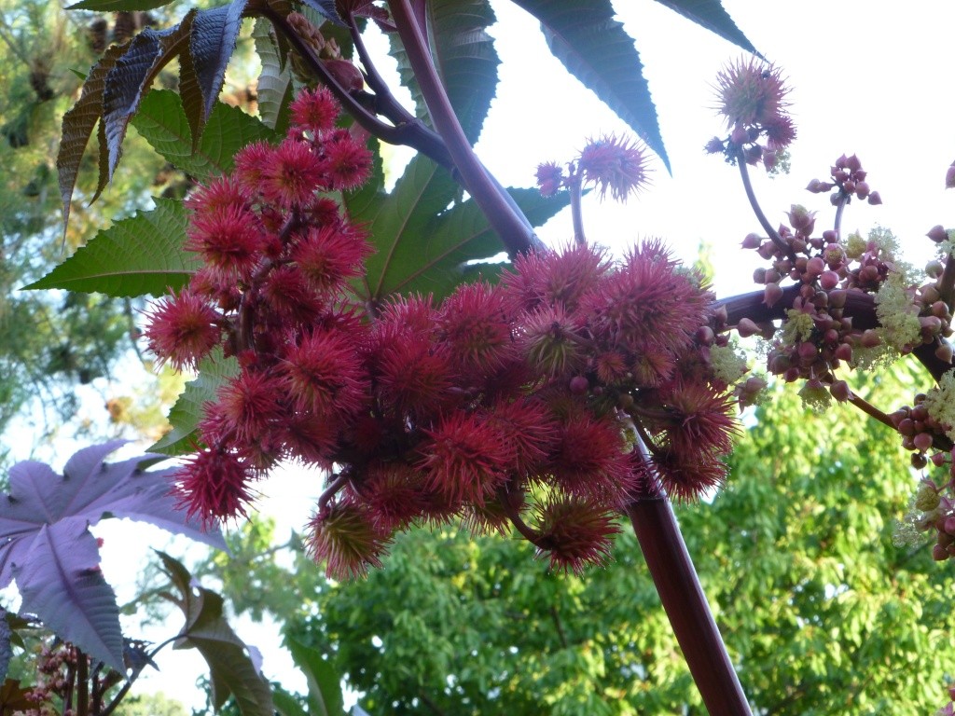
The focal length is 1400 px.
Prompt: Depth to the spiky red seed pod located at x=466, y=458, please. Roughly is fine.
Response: Around 37 cm

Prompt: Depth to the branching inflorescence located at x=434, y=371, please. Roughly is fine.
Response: Around 38 cm

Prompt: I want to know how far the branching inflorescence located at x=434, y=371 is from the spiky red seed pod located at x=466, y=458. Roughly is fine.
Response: Around 3 cm

